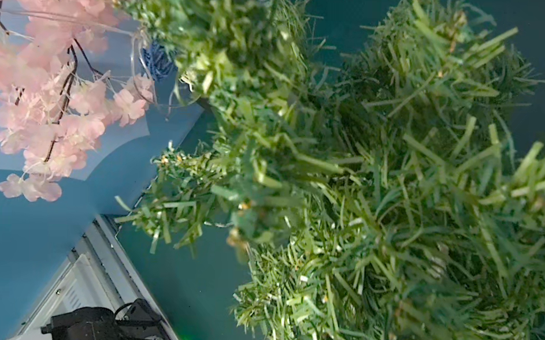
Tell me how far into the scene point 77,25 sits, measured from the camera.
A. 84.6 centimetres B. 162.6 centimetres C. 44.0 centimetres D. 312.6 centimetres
C
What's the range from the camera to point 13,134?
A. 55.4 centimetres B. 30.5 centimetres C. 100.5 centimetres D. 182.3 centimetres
A
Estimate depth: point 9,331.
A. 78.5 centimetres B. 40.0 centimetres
A
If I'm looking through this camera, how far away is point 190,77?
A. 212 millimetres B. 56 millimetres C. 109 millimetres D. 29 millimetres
C
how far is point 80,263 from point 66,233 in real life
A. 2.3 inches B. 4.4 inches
A
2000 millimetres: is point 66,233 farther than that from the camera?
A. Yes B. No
B
